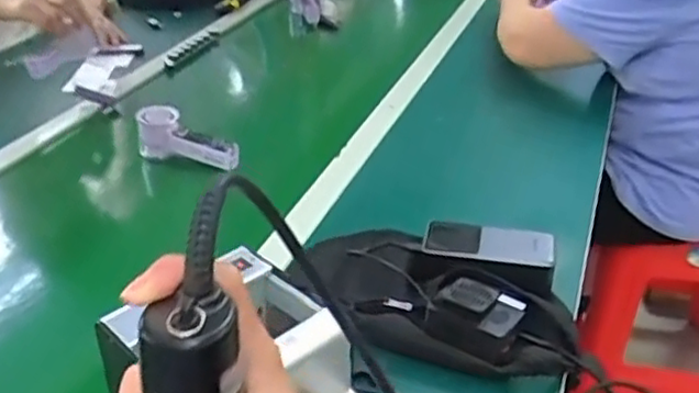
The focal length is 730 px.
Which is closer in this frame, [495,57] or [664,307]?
[495,57]

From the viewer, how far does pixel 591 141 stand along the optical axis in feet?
4.174

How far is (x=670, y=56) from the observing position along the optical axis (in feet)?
3.645

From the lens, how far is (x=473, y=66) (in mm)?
1179

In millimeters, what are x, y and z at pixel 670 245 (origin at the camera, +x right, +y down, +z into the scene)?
(574, 87, 1299)

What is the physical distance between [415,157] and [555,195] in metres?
0.269

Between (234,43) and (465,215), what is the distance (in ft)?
2.816

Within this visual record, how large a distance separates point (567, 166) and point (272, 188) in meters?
1.261

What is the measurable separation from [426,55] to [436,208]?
0.310 meters

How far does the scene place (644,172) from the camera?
123.5 cm

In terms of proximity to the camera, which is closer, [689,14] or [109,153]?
[689,14]

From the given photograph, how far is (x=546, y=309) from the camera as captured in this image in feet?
2.212

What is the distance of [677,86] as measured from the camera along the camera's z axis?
1139 millimetres

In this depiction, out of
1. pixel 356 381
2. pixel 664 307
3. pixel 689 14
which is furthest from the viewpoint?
pixel 664 307

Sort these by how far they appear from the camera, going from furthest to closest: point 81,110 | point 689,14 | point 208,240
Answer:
point 81,110, point 689,14, point 208,240

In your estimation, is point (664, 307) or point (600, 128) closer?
point (600, 128)

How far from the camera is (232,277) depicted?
0.964ft

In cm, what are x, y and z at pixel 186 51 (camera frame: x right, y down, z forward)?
(-32.2, -28.8, 143.7)

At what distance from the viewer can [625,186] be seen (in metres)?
1.261

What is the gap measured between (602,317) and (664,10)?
70.9 centimetres

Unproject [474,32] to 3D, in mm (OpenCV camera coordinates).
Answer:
(203, -267, 1183)

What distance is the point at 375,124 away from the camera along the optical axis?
1228mm

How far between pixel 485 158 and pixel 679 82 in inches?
13.41
